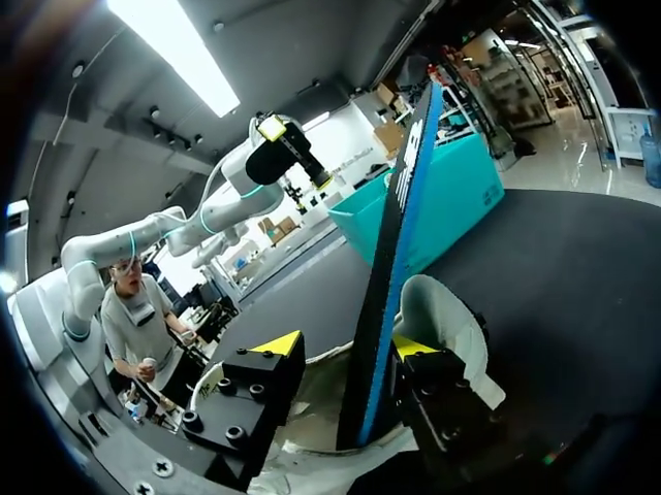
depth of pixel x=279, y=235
Around 4.28m.
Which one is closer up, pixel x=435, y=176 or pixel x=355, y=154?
Pixel x=435, y=176 is in front.
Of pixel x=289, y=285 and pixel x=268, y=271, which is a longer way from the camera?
The farther one is pixel x=268, y=271.
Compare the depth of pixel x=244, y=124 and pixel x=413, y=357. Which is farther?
It would be pixel x=244, y=124.
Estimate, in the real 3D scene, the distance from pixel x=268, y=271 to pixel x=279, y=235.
It's about 3.03m.
